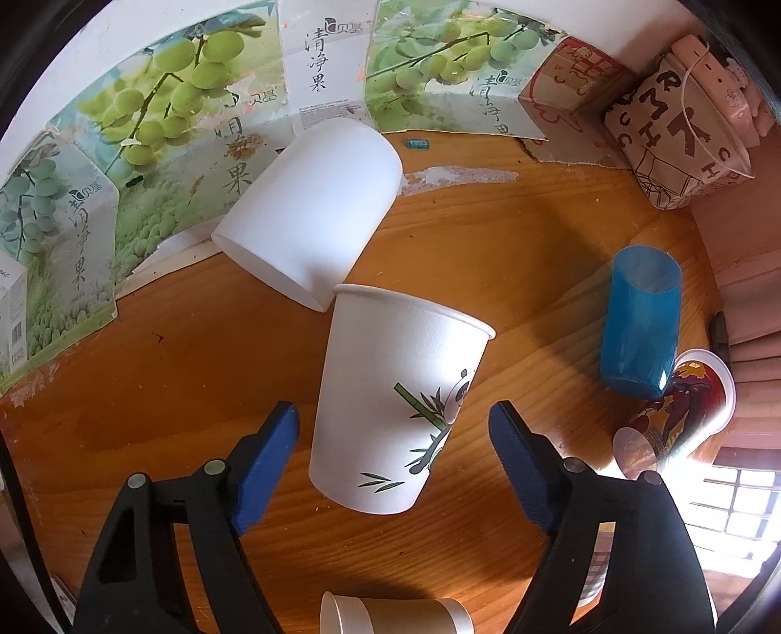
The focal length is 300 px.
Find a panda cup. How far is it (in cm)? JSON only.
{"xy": [398, 400], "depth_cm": 9.8}
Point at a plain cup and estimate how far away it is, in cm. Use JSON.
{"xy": [313, 210], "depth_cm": 11.3}
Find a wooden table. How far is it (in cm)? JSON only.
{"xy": [513, 234], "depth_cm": 18.9}
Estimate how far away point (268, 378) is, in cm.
15.0
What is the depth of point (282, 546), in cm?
13.5
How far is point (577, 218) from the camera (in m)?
0.204
